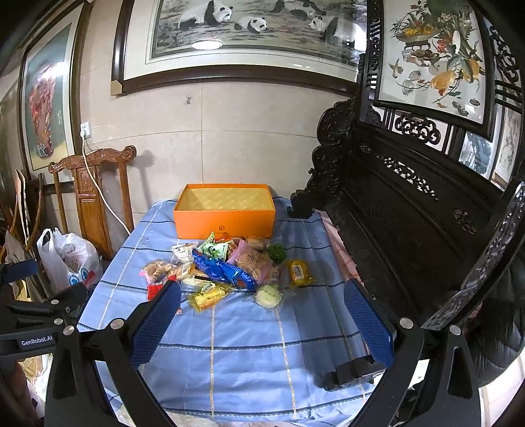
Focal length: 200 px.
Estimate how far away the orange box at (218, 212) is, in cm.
64.5
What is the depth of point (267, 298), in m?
0.460
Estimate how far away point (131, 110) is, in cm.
62.2
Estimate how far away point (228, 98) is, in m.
0.646
